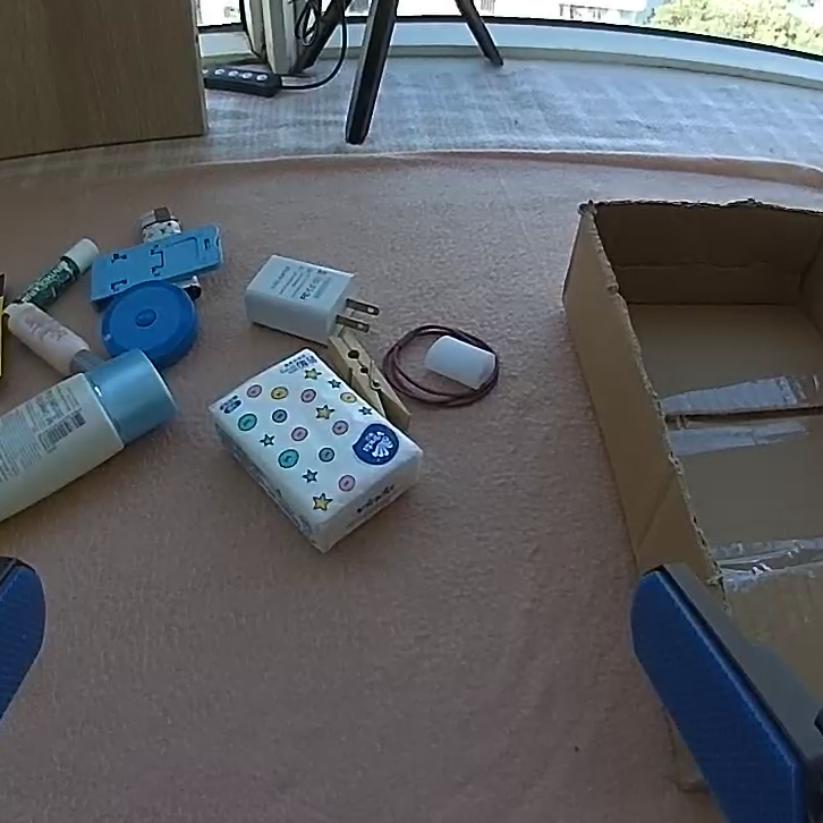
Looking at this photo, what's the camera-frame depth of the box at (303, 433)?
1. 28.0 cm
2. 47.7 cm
1.

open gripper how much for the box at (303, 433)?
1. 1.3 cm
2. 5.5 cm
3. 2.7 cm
2.

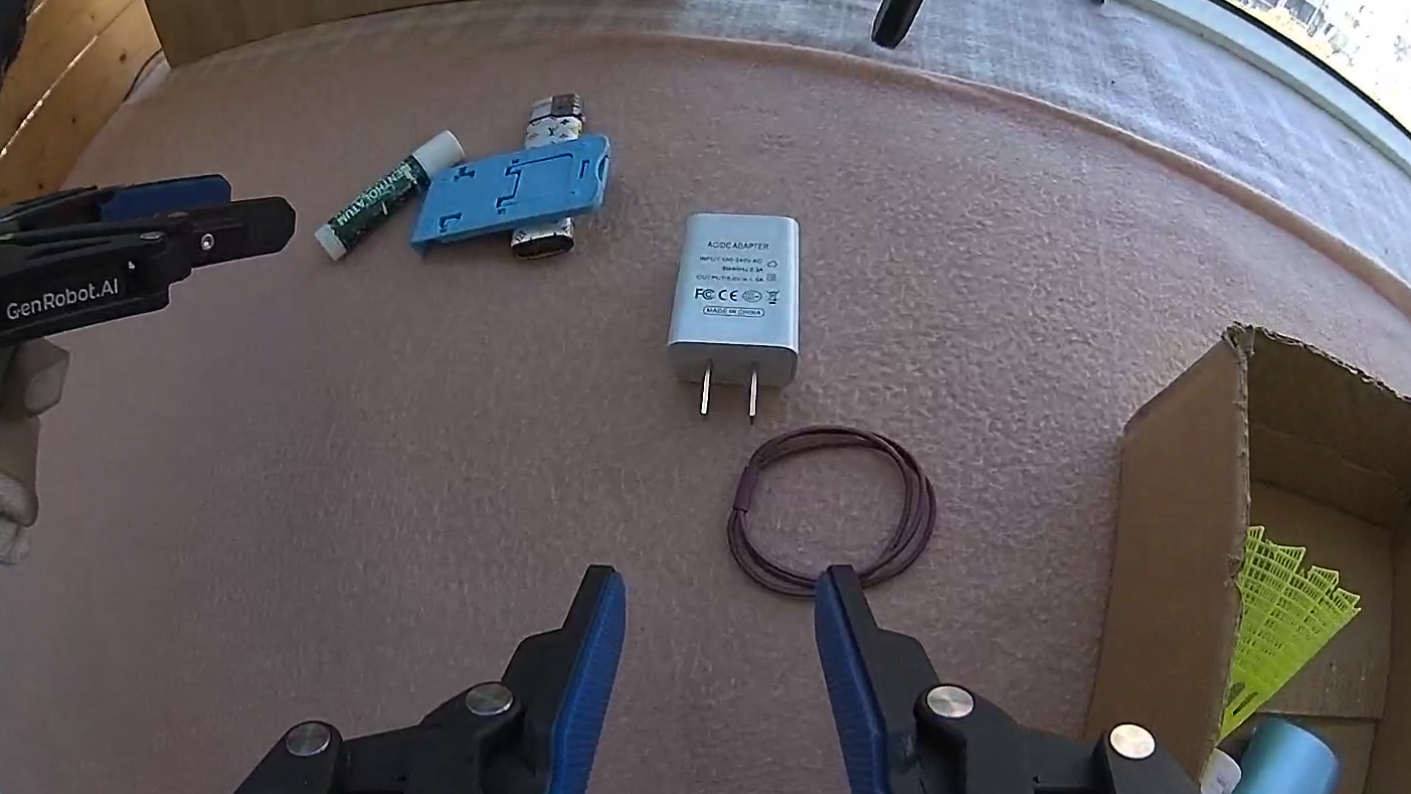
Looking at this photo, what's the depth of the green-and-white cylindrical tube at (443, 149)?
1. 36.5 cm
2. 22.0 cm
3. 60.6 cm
2.

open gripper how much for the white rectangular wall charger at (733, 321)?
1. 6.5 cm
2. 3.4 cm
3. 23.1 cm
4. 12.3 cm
2.

